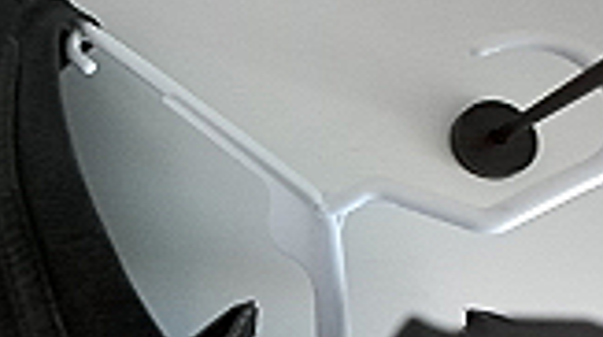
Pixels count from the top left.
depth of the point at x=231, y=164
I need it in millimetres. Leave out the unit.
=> 165
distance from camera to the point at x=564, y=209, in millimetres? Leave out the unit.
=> 150
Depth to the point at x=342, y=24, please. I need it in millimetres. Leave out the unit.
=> 174
